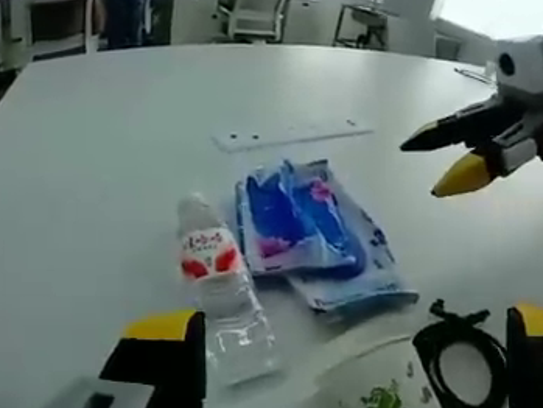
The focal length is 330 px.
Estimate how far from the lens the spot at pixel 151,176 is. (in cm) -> 40.4 cm
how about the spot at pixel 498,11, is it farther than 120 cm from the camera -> Yep
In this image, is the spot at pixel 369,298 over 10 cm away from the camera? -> Yep
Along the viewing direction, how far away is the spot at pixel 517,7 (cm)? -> 163.3 cm
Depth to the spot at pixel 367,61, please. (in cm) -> 102.2 cm
